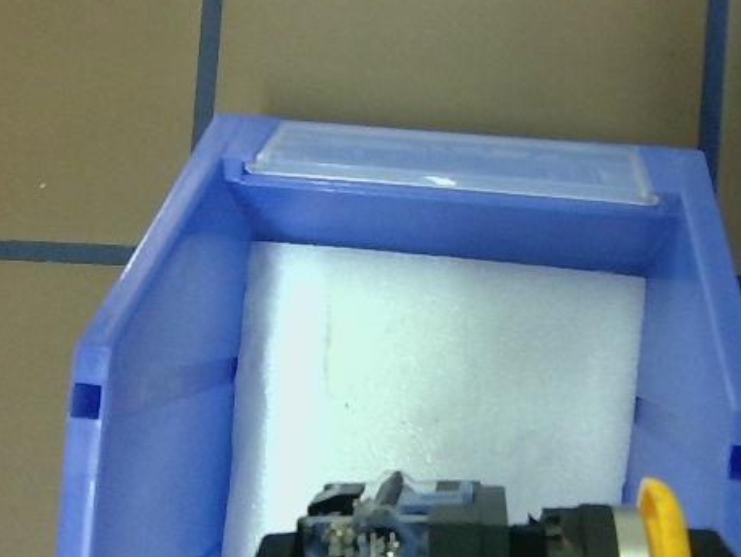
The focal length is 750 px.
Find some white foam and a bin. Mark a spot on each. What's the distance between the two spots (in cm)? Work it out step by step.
White foam: at (427, 366), depth ≈ 32.3 cm
Bin: at (563, 204), depth ≈ 28.7 cm
Offset across the image ≈ 8.4 cm
Depth offset = 32.3 − 28.7 = 3.6 cm
Total distance = √(offset across the image² + depth offset²) = √(8.4² + 3.6²) = 9.1 cm
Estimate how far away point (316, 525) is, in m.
0.142
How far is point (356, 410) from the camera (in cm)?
32.2
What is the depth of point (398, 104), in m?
0.357
